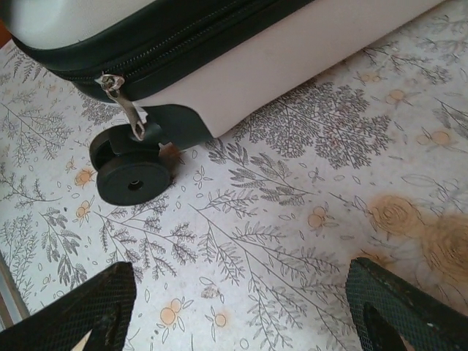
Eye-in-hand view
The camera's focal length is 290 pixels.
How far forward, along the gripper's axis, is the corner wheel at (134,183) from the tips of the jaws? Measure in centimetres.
13.7 centimetres
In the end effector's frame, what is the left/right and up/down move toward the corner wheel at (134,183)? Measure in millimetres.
left by 86 millimetres, down by 38 millimetres
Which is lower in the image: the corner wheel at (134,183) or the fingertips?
the fingertips
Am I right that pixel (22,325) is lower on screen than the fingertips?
yes
